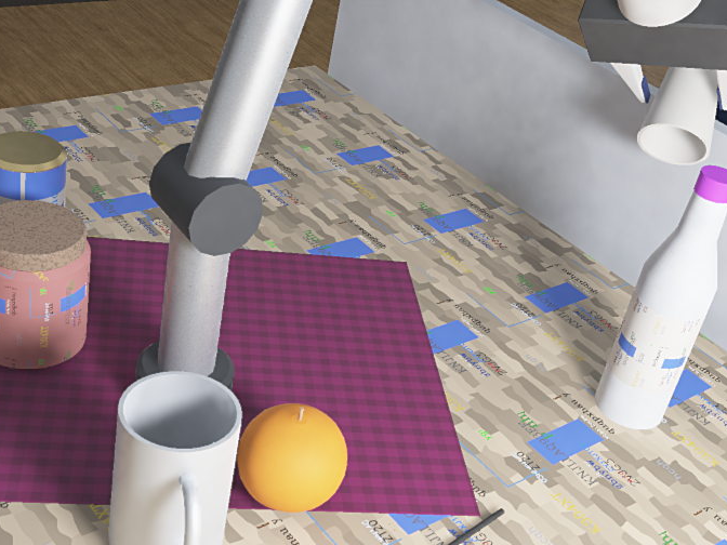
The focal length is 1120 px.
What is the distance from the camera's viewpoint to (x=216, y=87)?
731 millimetres

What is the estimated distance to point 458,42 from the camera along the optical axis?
130.8 centimetres

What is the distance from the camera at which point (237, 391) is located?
892 mm

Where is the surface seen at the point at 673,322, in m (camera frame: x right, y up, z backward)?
(0.246, -0.040, -0.884)

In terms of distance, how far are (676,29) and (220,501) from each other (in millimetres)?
527

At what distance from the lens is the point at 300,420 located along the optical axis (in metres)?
0.767

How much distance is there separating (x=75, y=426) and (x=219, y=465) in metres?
0.187

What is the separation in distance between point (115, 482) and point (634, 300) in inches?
17.36

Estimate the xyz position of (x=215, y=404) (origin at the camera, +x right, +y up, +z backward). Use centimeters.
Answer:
(-9.7, -8.7, -72.9)

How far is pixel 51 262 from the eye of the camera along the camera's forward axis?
0.819 m

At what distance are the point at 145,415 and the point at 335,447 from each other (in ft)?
0.433

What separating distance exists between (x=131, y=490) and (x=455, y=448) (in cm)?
28.9

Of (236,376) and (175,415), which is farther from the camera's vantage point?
(236,376)

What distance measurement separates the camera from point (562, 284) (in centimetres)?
112.0

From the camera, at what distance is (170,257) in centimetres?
79.2

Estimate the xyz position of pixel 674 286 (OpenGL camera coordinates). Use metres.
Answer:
(0.243, -0.011, -0.871)

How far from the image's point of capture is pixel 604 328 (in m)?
1.067

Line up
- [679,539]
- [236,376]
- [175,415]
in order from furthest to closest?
[236,376] → [679,539] → [175,415]

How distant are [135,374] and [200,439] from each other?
0.416ft

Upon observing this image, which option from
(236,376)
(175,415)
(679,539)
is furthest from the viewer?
(236,376)

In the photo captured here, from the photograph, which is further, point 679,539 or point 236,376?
point 236,376

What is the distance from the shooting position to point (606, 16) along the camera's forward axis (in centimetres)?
93.4
